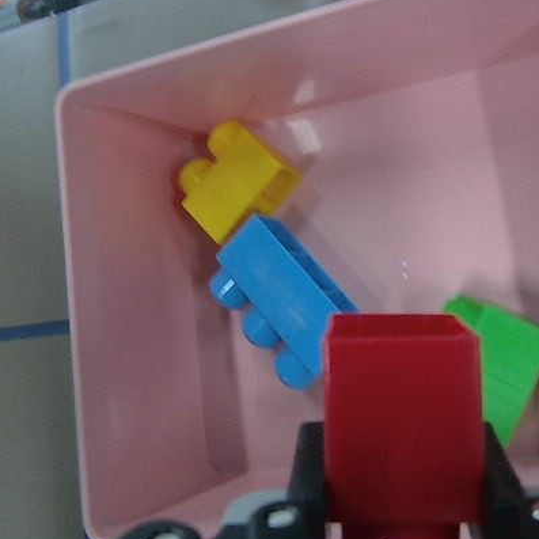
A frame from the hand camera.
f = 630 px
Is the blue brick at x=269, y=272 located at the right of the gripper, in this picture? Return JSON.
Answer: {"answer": false}
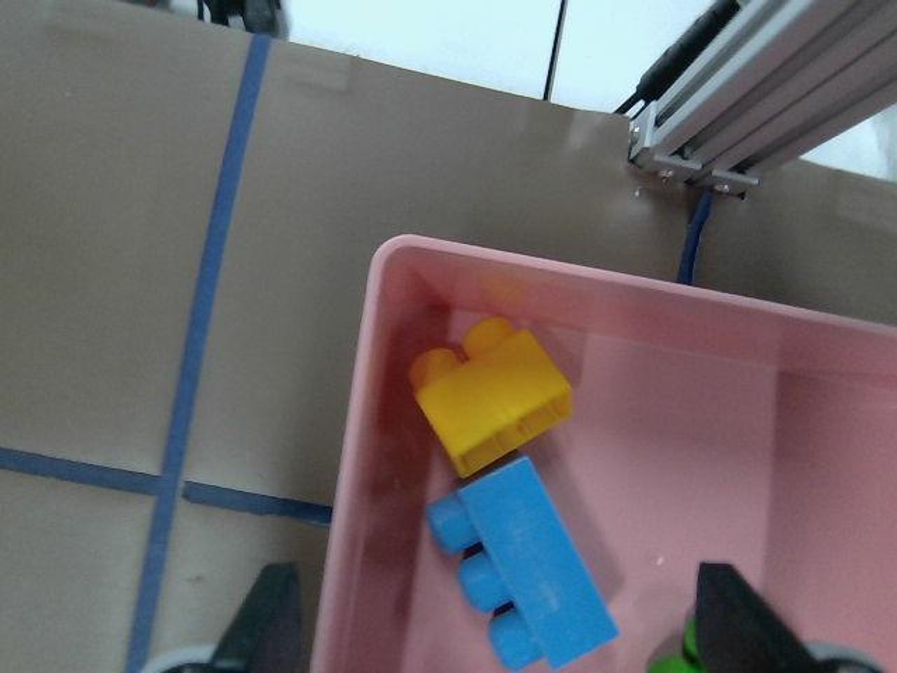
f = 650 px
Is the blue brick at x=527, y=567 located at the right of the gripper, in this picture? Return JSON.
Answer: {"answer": true}
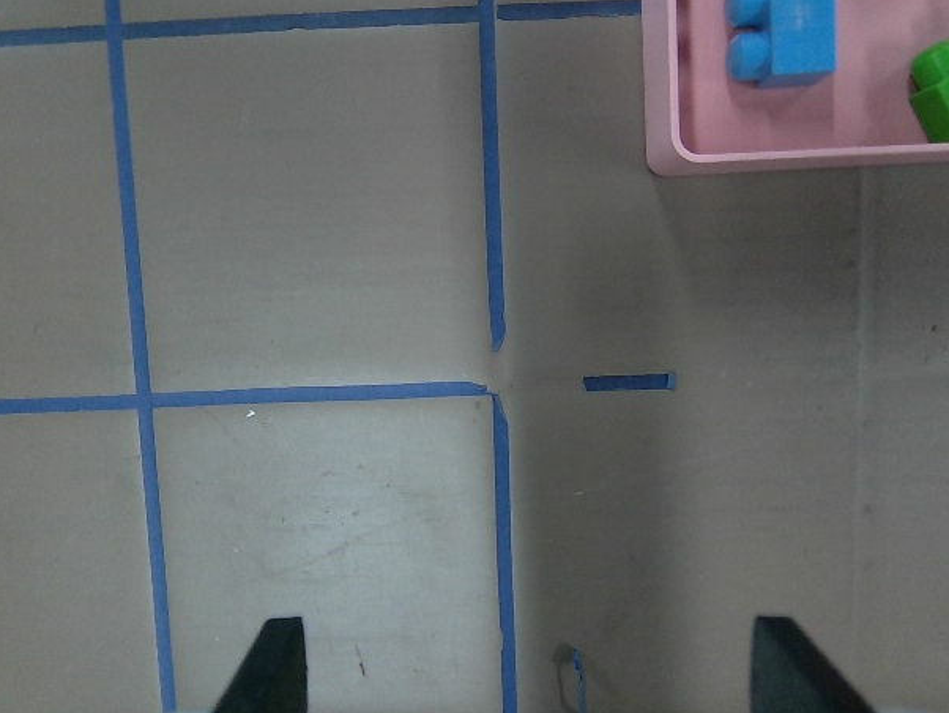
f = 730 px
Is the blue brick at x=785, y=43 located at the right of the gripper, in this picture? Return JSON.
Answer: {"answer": true}
